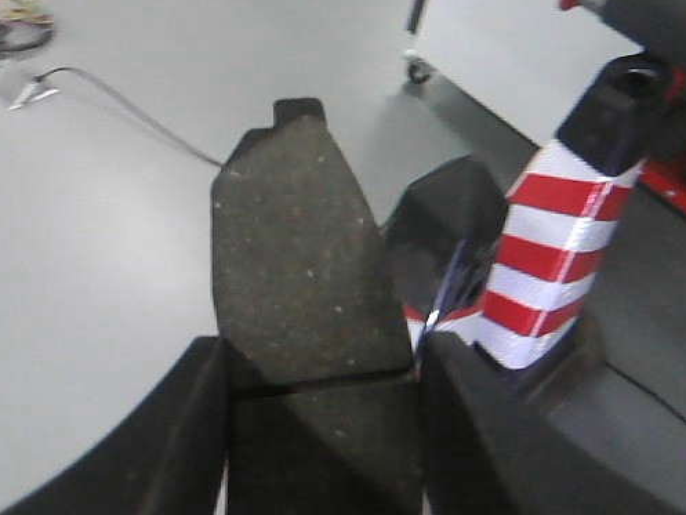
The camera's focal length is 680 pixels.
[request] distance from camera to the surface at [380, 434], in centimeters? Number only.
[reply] 11.6
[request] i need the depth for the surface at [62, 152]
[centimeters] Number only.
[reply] 148.8
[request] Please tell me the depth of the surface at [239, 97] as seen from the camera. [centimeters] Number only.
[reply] 169.6
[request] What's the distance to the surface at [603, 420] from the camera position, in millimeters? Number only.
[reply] 1296
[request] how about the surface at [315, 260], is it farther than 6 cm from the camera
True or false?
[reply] true
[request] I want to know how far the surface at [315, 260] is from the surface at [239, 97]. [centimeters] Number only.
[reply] 164.4
